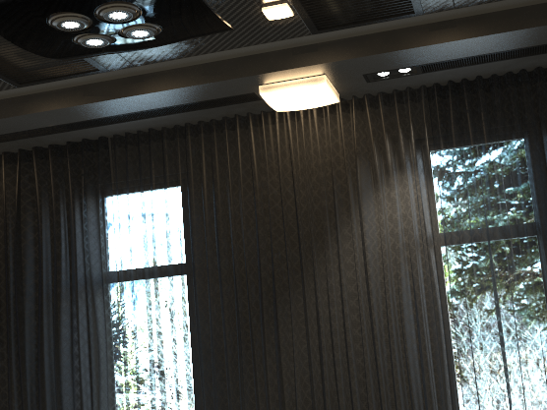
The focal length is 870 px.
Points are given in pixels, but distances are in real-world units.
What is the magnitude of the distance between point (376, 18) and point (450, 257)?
72.9 inches

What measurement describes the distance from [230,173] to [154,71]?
40.4 inches

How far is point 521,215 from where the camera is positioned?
631 centimetres

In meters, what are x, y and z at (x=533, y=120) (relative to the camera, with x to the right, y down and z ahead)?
(1.88, -0.61, 6.34)

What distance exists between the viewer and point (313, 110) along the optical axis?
22.2ft

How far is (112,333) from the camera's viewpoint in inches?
271

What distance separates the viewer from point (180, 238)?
689 centimetres

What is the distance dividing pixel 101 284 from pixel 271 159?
173cm

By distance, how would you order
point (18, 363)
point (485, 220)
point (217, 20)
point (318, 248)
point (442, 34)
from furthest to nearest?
point (18, 363), point (318, 248), point (485, 220), point (442, 34), point (217, 20)

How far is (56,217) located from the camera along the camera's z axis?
721cm

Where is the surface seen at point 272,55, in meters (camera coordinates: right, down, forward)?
(-0.01, -1.05, 6.14)

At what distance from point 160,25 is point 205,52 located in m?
1.57

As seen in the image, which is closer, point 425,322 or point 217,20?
point 217,20

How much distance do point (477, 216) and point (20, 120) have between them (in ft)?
11.7

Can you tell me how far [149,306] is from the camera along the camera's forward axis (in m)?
6.85

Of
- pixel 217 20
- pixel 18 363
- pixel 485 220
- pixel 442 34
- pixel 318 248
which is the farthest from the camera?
pixel 18 363

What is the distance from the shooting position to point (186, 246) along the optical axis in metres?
6.90

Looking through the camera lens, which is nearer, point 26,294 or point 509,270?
point 509,270

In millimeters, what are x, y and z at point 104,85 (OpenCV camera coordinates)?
(-1252, -890, 6468)

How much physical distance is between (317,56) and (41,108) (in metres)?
2.14

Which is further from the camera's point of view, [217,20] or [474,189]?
[474,189]

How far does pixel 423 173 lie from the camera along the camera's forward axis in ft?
21.5

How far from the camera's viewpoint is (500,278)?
6158 millimetres
